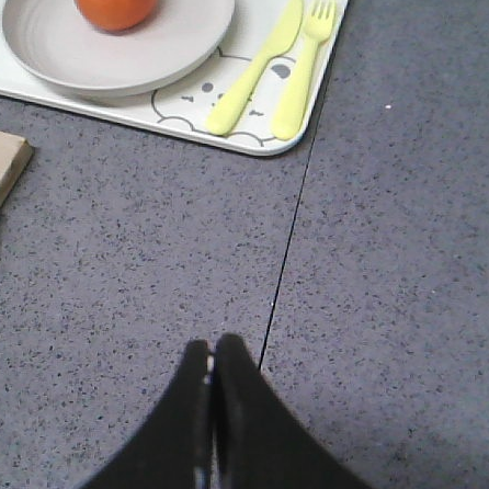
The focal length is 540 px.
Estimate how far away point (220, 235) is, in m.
0.375
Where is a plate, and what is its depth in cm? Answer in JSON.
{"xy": [80, 59], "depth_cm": 46.5}
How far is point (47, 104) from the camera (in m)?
0.432
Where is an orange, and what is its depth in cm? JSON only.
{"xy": [115, 4], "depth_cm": 44.0}
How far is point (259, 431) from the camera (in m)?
0.077
